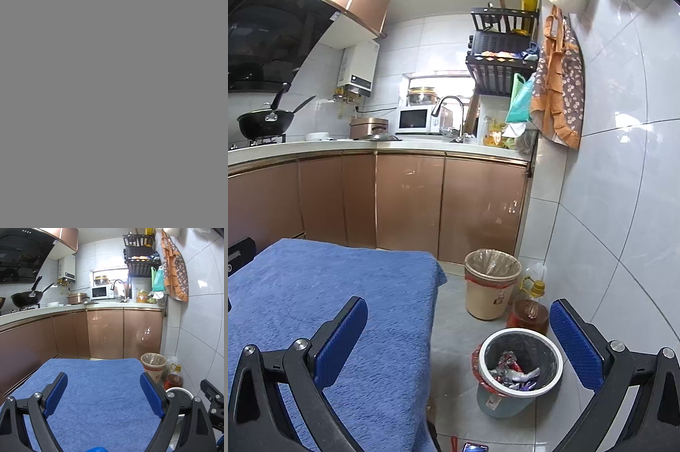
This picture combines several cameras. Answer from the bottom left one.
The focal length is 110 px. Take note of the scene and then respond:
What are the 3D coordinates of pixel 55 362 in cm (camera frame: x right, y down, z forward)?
(-33.8, 13.1, 55.8)

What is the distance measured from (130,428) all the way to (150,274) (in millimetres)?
1668

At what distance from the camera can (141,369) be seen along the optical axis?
494mm

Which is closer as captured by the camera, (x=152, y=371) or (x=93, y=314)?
(x=152, y=371)

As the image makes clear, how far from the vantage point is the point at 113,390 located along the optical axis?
365mm

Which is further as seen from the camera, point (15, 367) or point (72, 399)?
point (15, 367)

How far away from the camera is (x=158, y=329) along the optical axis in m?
1.096

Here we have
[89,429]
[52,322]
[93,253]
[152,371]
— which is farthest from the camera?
[93,253]

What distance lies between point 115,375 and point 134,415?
0.722ft

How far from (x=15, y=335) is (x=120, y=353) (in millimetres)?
1101

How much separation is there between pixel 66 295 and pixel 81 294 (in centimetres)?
35.5

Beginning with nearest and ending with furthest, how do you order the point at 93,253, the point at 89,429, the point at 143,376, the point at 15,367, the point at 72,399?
the point at 143,376 → the point at 89,429 → the point at 72,399 → the point at 15,367 → the point at 93,253

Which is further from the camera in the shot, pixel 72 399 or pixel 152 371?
pixel 152 371

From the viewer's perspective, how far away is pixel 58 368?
1.611 ft

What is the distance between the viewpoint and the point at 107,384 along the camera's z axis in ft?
1.298

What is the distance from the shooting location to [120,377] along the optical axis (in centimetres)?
43.7

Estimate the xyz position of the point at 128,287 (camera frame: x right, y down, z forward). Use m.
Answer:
(0.261, -0.821, 1.494)

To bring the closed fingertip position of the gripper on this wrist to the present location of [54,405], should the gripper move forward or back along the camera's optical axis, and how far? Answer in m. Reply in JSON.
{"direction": "back", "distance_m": 0.063}

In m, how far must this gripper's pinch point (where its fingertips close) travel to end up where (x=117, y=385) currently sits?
0.298

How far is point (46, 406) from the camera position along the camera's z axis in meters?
0.054

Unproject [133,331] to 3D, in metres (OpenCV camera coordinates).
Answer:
(0.236, -0.097, 1.166)

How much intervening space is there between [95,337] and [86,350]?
0.190 meters

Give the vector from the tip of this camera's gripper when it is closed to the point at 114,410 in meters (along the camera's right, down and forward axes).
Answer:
(0.020, 0.178, 0.148)

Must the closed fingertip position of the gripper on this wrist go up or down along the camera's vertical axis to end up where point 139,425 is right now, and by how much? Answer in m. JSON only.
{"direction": "down", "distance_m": 0.196}

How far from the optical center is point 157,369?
2.775 ft

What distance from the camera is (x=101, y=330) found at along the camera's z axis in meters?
1.241

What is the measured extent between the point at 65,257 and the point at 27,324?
1395mm
